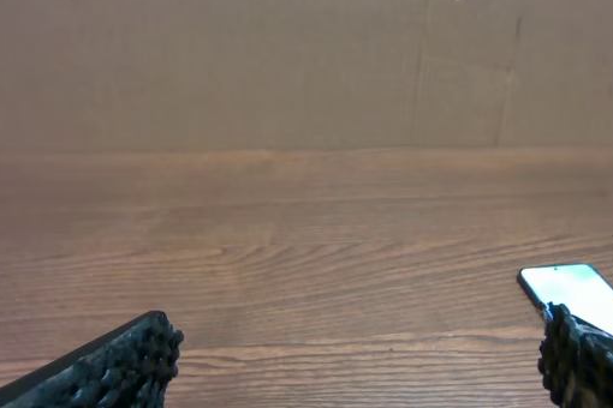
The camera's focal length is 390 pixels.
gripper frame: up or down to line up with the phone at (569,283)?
down
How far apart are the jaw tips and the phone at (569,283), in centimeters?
approximately 32.3 cm
